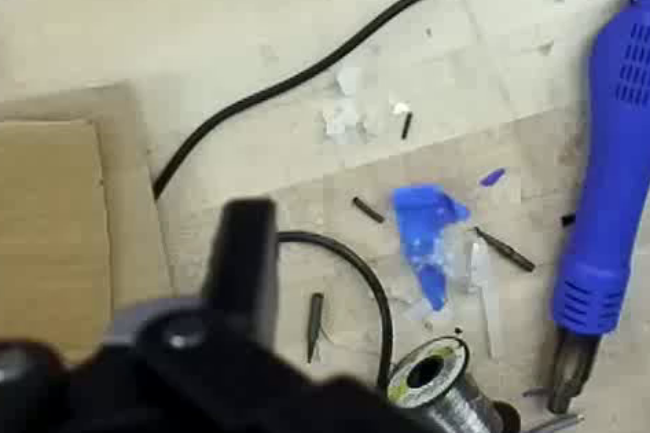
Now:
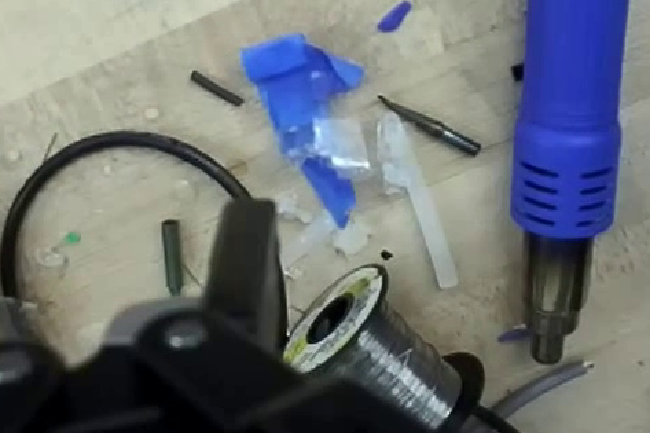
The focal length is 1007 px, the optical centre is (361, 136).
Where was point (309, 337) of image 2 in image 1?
[409, 383]
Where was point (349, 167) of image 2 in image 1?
[450, 272]
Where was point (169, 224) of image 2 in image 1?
[317, 296]
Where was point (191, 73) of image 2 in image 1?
[353, 198]
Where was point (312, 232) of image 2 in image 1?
[413, 311]
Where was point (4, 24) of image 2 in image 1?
[235, 152]
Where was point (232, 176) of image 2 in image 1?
[369, 268]
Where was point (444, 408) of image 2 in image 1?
out of view
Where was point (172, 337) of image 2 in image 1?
on the gripper
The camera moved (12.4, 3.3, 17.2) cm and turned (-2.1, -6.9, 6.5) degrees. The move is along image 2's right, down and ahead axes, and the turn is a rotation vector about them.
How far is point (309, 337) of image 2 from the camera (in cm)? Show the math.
In image 1: (409, 383)
Lens distortion: small
With the camera's turn undone = (409, 383) rotated by (2.1, 6.9, -6.5) degrees = (557, 334)
Shift in x = 557 - 309 = 248 px
Pixels from centre = 557 - 361 = 196 px
Depth = (focal length × move right - pixels from centre × move ahead) / shift = (1007 × 12.4 - 196 × 17.2) / 248 = (12486.8 - 3371.2) / 248 = 9115.6 / 248 = 36.8 cm
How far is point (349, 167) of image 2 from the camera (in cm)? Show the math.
In image 1: (450, 272)
Lens distortion: small
With the camera's turn undone = (450, 272) rotated by (2.1, 6.9, -6.5) degrees = (586, 219)
Shift in x = 586 - 349 = 237 px
Pixels from centre = 586 - 361 = 225 px
Depth = (focal length × move right - pixels from centre × move ahead) / shift = (1007 × 12.4 - 225 × 17.2) / 237 = (12486.8 - 3870) / 237 = 8616.8 / 237 = 36.4 cm
